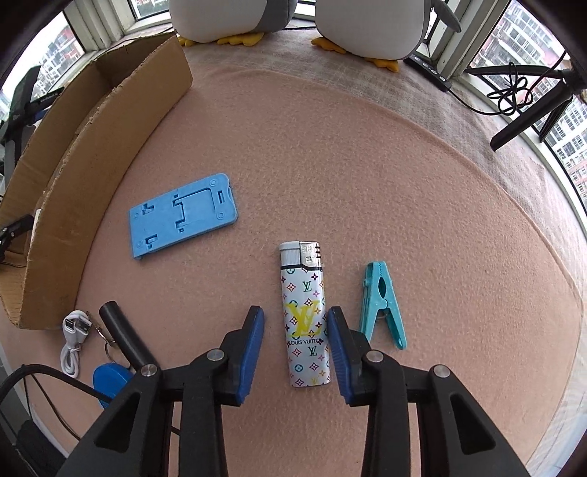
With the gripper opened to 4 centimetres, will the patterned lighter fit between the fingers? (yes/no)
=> yes
